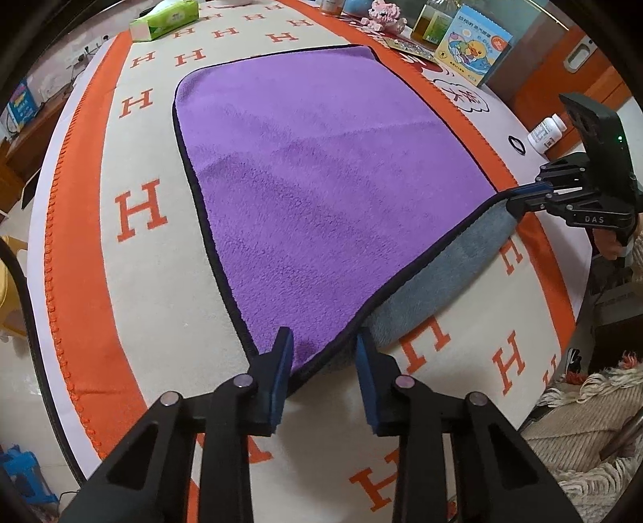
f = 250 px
### Can you tell how far pixel [465, 325] is from the camera in centimeters? Answer in JSON.
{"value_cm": 17.1}

### Tell me the distance from the viewpoint to pixel [149, 205]. Use centimeters. Answer in JSON.
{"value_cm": 15.1}

### How far do you reckon pixel [465, 325] is from pixel [149, 205] in centimeters? Answer in JSON.
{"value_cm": 26.6}

### Is pixel [287, 417] or is pixel [461, 306] the farther one from the camera? Answer in JSON.
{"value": "pixel [461, 306]"}

### Let me know the depth of pixel [128, 241]. Use centimeters. Answer in JSON.
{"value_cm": 14.1}

